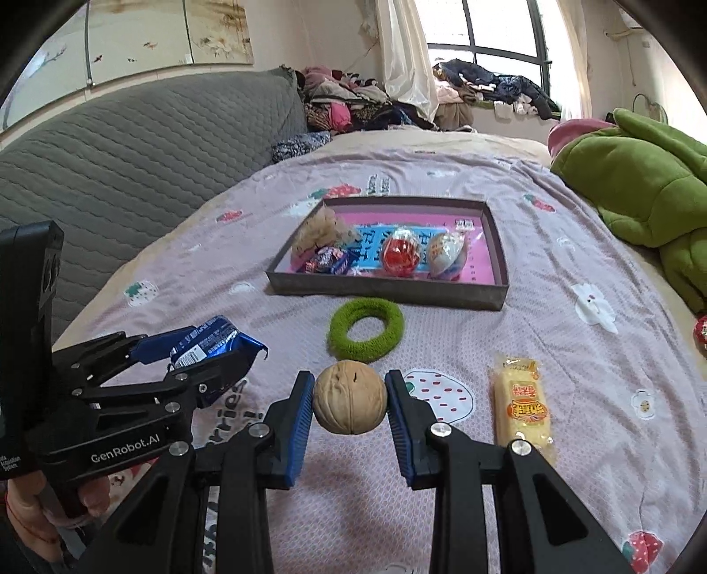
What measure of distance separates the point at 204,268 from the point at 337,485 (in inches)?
16.16

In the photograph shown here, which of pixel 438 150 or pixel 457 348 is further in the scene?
pixel 438 150

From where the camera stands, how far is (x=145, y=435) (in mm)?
75

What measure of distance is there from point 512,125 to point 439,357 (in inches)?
111.98

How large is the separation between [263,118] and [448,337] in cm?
137.7

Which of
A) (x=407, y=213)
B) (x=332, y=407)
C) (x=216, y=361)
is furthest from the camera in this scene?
(x=407, y=213)

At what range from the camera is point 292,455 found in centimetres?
6.9

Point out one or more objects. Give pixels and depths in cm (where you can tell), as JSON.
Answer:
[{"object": "walnut", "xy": [350, 398], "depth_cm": 10.1}, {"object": "green ring", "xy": [366, 329]}]

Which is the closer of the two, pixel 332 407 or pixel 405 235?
pixel 332 407

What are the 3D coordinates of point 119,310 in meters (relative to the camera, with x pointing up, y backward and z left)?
(-0.003, -0.362, 0.423)

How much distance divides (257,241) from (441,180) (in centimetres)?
43.1

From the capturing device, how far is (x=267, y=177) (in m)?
0.783

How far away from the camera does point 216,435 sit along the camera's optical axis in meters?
0.202

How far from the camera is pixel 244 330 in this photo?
302 mm

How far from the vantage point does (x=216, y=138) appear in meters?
0.823

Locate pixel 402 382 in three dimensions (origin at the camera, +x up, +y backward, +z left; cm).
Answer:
(-3.0, -10.7, -2.1)

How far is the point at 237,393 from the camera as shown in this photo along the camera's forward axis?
23.7 centimetres

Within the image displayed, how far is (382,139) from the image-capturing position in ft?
3.688
